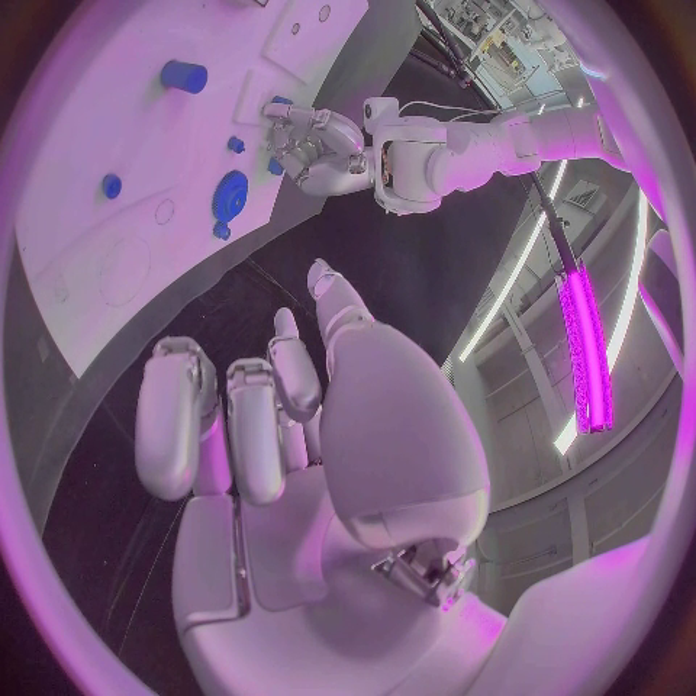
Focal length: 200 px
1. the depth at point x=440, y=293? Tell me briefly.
The camera is 107.4 cm from point x=440, y=293.
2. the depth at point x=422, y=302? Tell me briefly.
The camera is 109.2 cm from point x=422, y=302.
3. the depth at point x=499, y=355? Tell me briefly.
The camera is 226.9 cm from point x=499, y=355.
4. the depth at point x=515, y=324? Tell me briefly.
The camera is 205.3 cm from point x=515, y=324.
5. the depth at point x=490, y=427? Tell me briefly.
The camera is 211.6 cm from point x=490, y=427.
